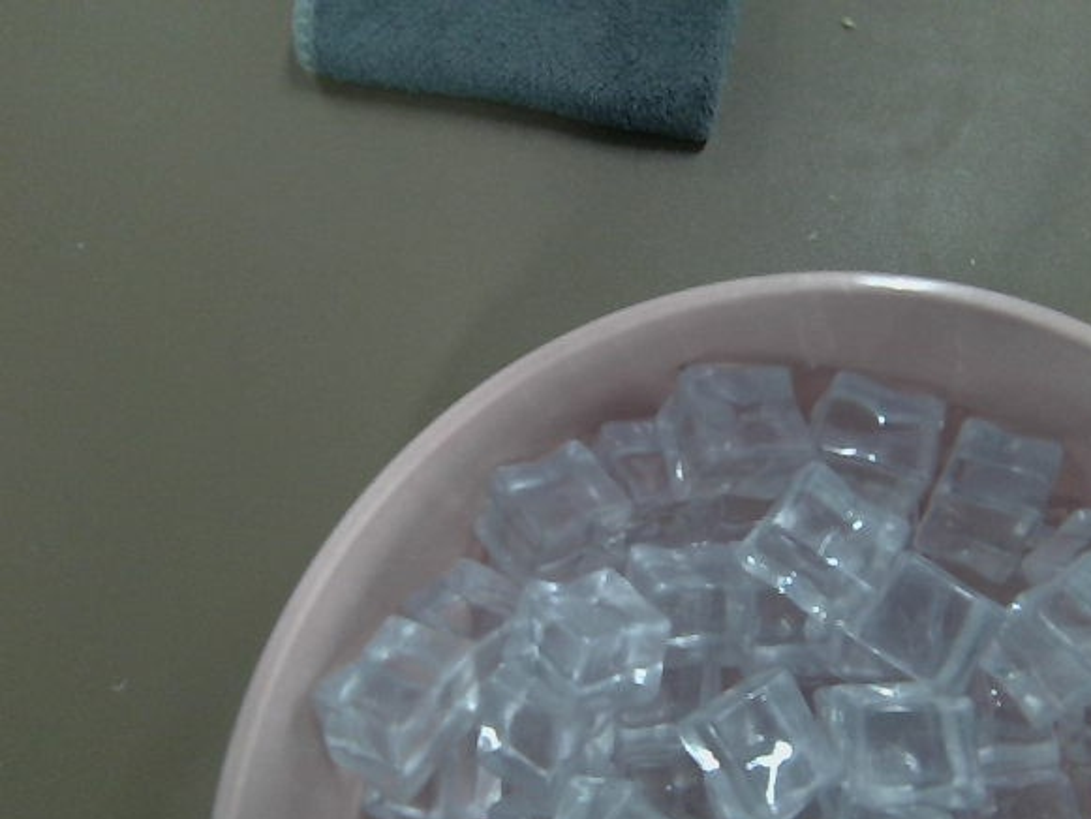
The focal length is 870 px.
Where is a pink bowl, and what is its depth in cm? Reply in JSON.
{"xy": [999, 355], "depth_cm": 15.5}
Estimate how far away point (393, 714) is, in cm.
15.9
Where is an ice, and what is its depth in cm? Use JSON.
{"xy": [983, 517], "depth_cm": 17.2}
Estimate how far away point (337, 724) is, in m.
0.154
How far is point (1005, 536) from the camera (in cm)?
17.2
